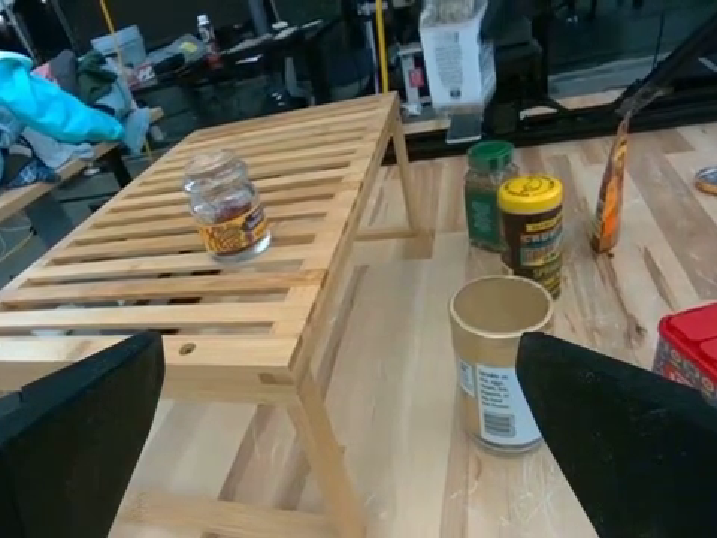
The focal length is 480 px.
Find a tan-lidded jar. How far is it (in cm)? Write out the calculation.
Pixel: (499, 307)
Edges: (501, 277), (501, 452)
Apparent span = 452 - 277 = 175 px
True span ≈ 12.0 cm
Depth = focal length × true span / apparent span = 480 × 12.0 / 175 = 32.9 cm
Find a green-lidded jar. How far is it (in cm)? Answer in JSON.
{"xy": [493, 169], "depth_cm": 45.9}
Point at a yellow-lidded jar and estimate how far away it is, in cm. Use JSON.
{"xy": [529, 193], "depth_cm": 37.6}
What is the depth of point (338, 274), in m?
0.285
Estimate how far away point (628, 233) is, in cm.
47.0
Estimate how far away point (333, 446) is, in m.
0.258
